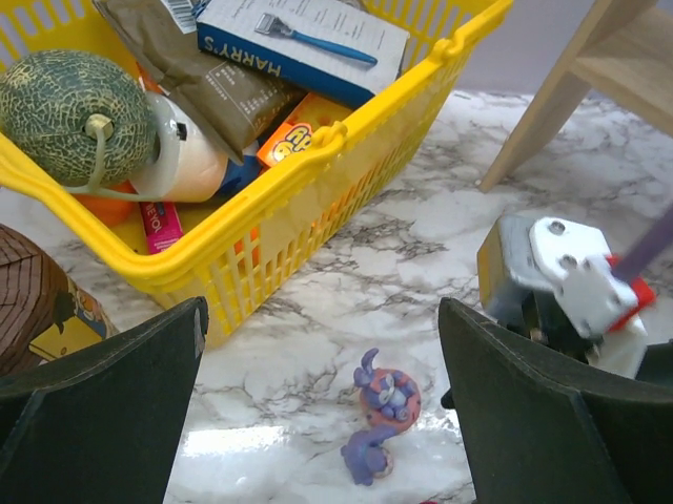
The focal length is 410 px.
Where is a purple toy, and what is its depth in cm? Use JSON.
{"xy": [368, 461], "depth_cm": 33.9}
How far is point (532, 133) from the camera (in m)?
0.535
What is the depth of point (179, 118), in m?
0.390
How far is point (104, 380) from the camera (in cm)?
8.6
